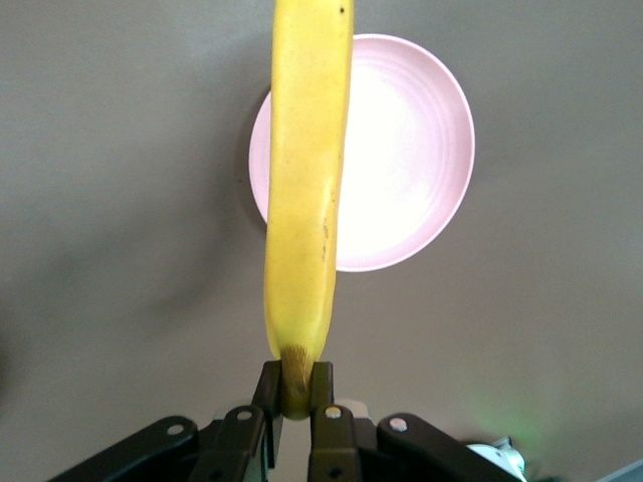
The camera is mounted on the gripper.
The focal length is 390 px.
How far is the spot at (265,23) from where the picture was taken? 11.6 inches
Roughly how far is the spot at (470,360) from the spot at (121,190) in the actual scene? 16.5 inches
What's the depth to the spot at (526,126)? 14.6 inches
Can you tell how far the spot at (181,350) is from the camera? 14.9 inches
